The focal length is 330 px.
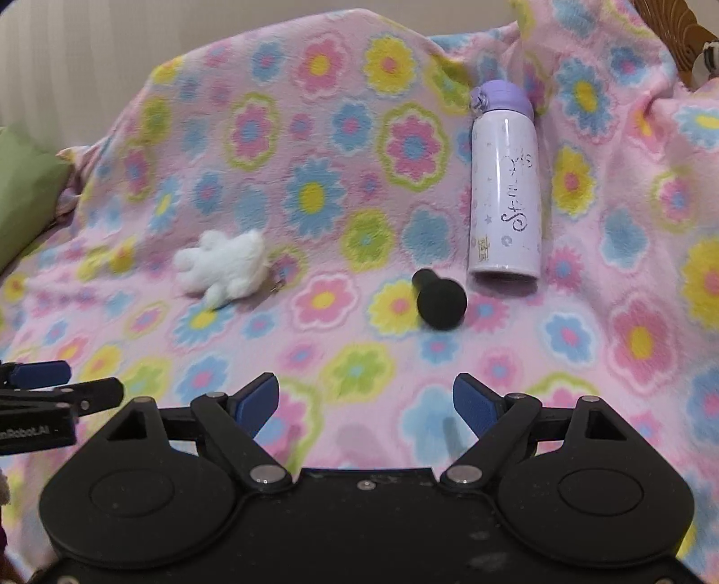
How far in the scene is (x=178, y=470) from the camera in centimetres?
5.1

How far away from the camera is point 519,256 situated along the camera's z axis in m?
0.236

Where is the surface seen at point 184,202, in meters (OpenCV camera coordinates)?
(-0.205, -0.107, 0.323)

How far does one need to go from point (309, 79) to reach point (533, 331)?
11.84 inches

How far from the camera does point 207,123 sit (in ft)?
0.991

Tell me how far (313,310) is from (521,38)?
334 mm

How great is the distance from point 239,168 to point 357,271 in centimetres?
16.4

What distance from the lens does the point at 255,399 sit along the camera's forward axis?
0.368 ft

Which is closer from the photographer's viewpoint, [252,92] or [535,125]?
[535,125]

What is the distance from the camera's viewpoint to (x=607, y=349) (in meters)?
0.195

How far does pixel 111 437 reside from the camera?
61mm

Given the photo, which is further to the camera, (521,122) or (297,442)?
(521,122)

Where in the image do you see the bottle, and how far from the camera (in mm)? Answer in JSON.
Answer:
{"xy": [503, 180], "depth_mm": 243}

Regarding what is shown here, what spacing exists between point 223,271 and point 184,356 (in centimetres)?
8.5

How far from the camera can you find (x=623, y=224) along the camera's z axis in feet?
0.646

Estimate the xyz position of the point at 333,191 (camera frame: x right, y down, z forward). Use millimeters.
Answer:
(-33, -101, 304)

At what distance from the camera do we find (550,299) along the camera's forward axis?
244 millimetres

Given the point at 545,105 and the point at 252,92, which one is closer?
the point at 545,105
